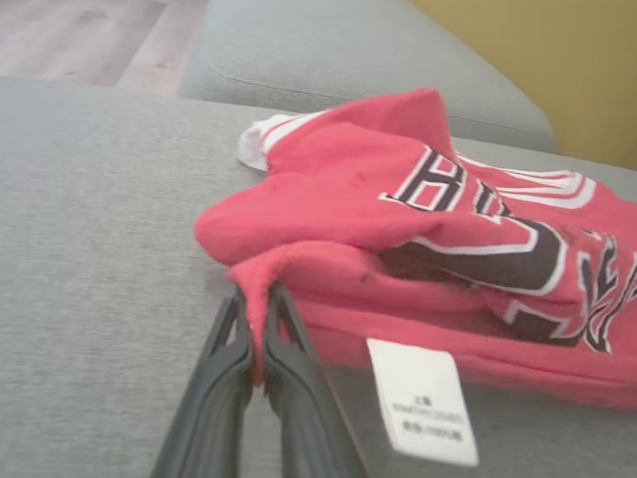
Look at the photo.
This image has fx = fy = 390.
Question: From the camera's point of view, is the white care label seen at column 423, row 401 more than 0.07 m away? Return a boolean.
Answer: True

Question: Is it the surface at column 96, row 345 or the surface at column 306, row 11 that's farther from the camera?
Answer: surface at column 306, row 11

Question: Let me know the depth of the surface at column 98, row 281. I need it in m. Digits only.
Answer: 0.160

Question: distance from camera to the surface at column 504, row 351 in m? Digits only.
Answer: 0.137

Question: Out of the surface at column 610, row 33 and the surface at column 265, row 448, which is closer in?
Answer: surface at column 265, row 448

